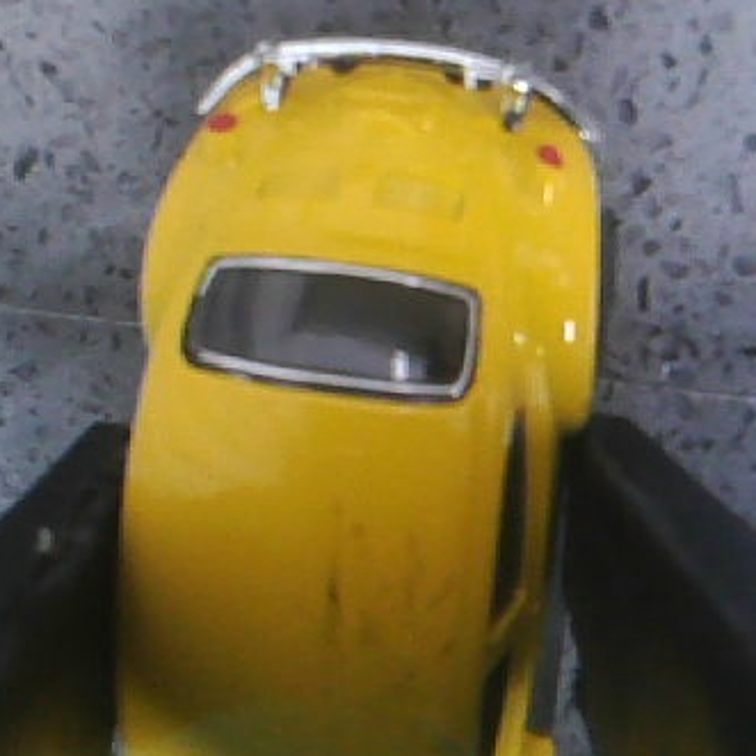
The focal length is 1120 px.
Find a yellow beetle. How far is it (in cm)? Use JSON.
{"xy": [371, 275], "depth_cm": 9.5}
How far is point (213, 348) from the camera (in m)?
0.096
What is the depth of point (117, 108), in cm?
12.9
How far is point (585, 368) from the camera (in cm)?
10.4
